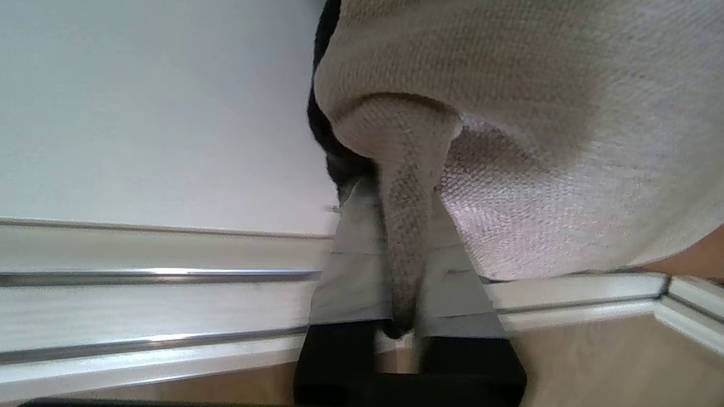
For the spot at pixel column 329, row 215 versus the spot at pixel column 529, row 300, the deeper object is the spot at pixel column 529, row 300.
For the spot at pixel column 101, row 50 versus the spot at pixel column 231, row 151, the deeper object is the spot at pixel column 231, row 151.
For the spot at pixel column 192, row 86 versus the spot at pixel column 192, row 246, the deeper object is the spot at pixel column 192, row 246.
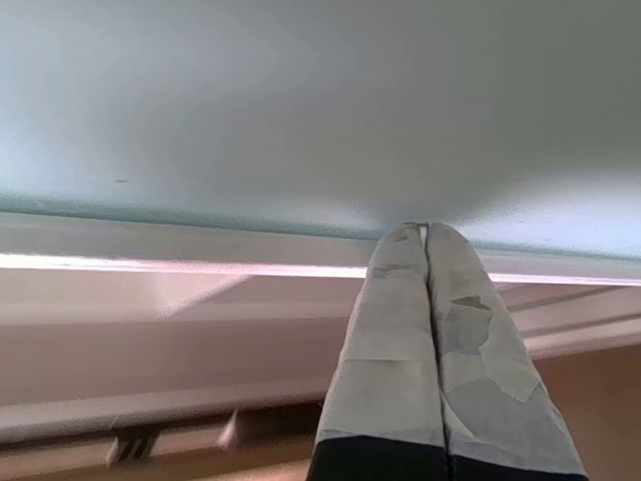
For the spot at pixel column 116, row 457 versus the spot at pixel column 21, row 345, the deeper object is the spot at pixel column 116, row 457.
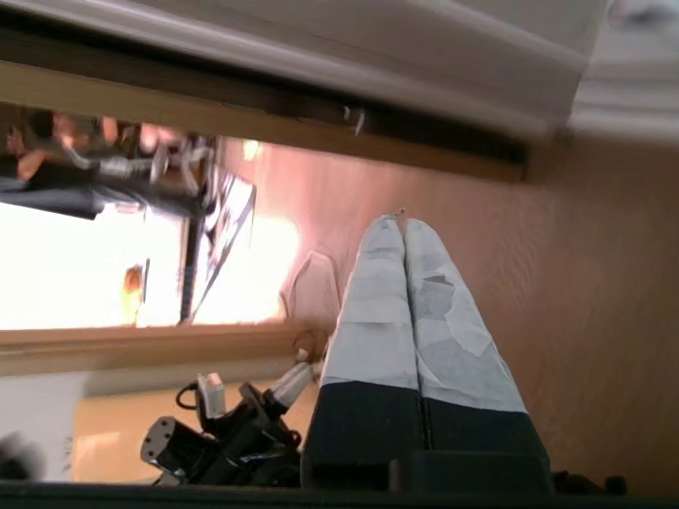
For the spot at pixel column 130, row 400 versus the spot at pixel column 313, row 346, the deeper object is the spot at pixel column 313, row 346.
